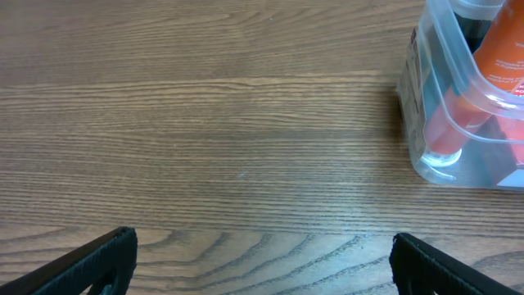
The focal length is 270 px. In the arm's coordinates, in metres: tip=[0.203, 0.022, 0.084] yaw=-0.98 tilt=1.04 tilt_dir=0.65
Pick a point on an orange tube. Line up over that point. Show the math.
Orange tube: pixel (499, 54)
Where the gripper would land: (273, 278)
Gap right in the picture ≈ 0.115 m
Gap up in the picture ≈ 0.084 m
Picture right, in the arm's axes = (cos(yaw), sin(yaw)) = (cos(-0.98), sin(-0.98)) = (0.557, -0.830)
Picture up, in the arm's axes = (-sin(yaw), cos(yaw)) = (0.830, 0.557)
Move = gap right * picture right + gap up * picture up = 0.115 * (0.557, -0.830) + 0.084 * (0.830, 0.557) = (0.134, -0.049) m
Target = tip + move = (0.203, 0.022) + (0.134, -0.049) = (0.337, -0.027) m
Distance to move = sqrt(0.134^2 + (-0.049)^2) = 0.143 m
Already lined up (within 0.02 m)? 0.143 >= 0.02, so no
